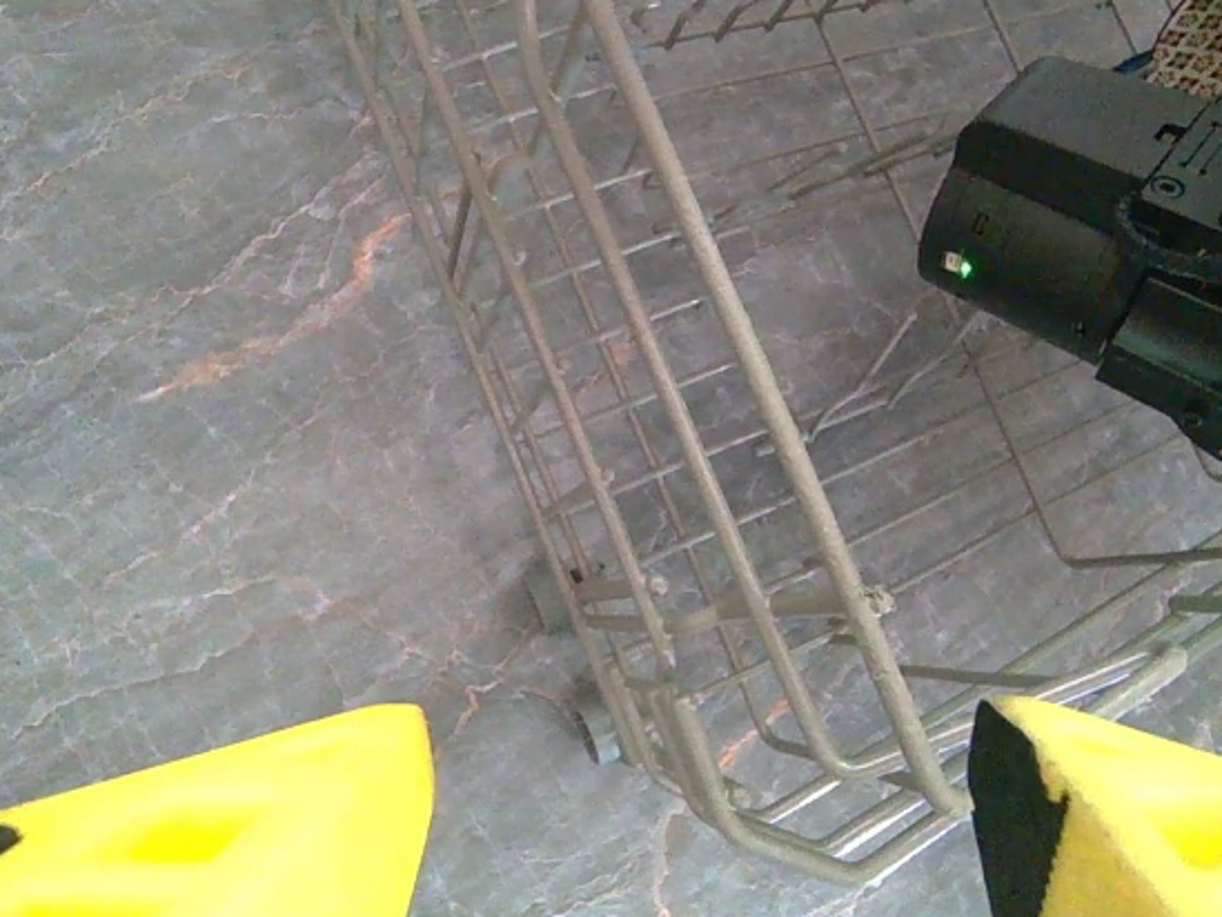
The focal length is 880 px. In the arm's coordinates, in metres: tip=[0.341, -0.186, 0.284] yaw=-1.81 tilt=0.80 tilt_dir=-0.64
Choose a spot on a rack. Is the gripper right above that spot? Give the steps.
Rack: at (800, 475)
Spot straight below the gripper: (451, 686)
Error right in the image: about 0.030 m
Error up in the image: about 0.037 m
Image right, in the arm's axes = (cos(yaw), sin(yaw)) = (cos(-1.81), sin(-1.81)) = (-0.237, -0.972)
Image up, in the arm's axes = (-sin(yaw), cos(yaw)) = (0.972, -0.237)
Move = error right * image right + error up * image up = 0.030 * (-0.237, -0.972) + 0.037 * (0.972, -0.237) = (0.029, -0.038) m
Goal = tip + move = (0.341, -0.186) + (0.029, -0.038) = (0.370, -0.224) m
Length of the move = sqrt(0.029^2 + (-0.038)^2) = 0.048 m
Lined up (within 0.02 m)? 0.048 >= 0.02, so no
